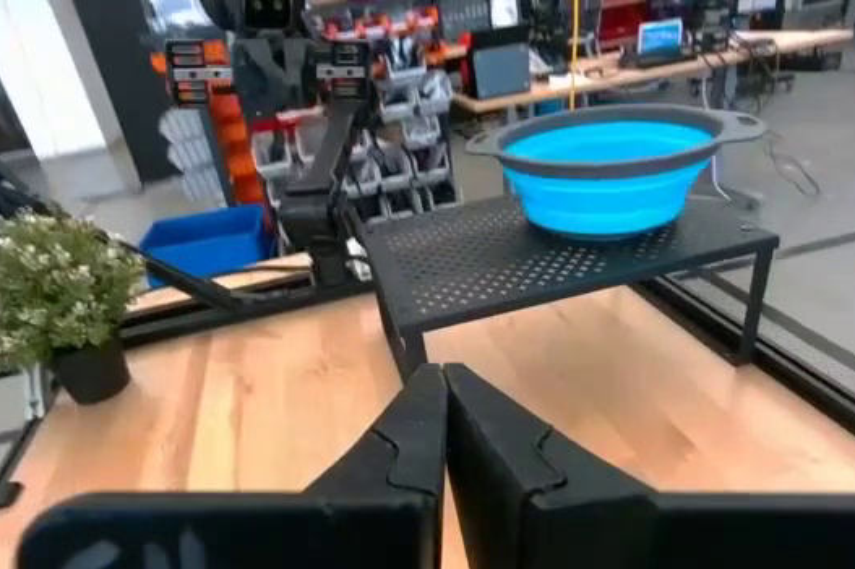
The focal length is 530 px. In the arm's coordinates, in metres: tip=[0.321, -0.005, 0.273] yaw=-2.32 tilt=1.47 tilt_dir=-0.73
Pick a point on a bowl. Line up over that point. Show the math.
Bowl: pixel (614, 162)
Spot straight below the gripper: below the image
Offset right in the image ≈ 0.152 m
Offset up in the image ≈ 0.302 m
Image right, in the arm's axes = (cos(yaw), sin(yaw)) = (cos(-2.32), sin(-2.32)) = (-0.681, -0.732)
Image up, in the arm's axes = (-sin(yaw), cos(yaw)) = (0.732, -0.681)
Move = offset right × image right + offset up × image up = 0.152 × (-0.681, -0.732) + 0.302 × (0.732, -0.681) = (0.118, -0.317) m
New position = tip + move = (0.321, -0.005) + (0.118, -0.317) = (0.439, -0.322) m
Distance to move = √(0.118² + (-0.317)²) = 0.338 m
Already lined up (within 0.02 m)? 0.338 ≥ 0.02, so no
